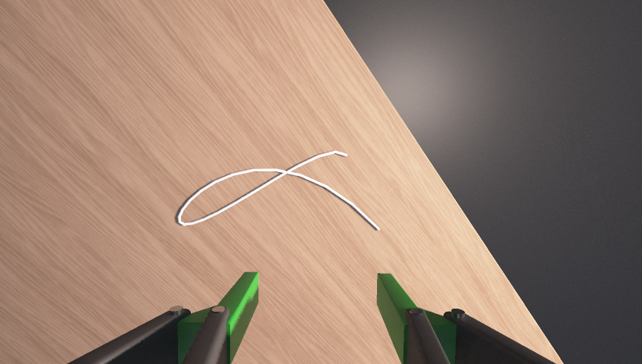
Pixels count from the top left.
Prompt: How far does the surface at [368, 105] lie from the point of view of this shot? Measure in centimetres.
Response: 34.9 centimetres.

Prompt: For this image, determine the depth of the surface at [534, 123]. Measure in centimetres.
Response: 125.7 centimetres.

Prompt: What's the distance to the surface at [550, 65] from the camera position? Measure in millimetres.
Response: 1212 millimetres.

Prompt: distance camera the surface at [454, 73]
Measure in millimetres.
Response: 1168 millimetres.

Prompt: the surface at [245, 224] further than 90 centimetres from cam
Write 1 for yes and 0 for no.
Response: 0

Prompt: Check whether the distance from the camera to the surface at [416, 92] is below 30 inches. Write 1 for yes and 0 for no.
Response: 0

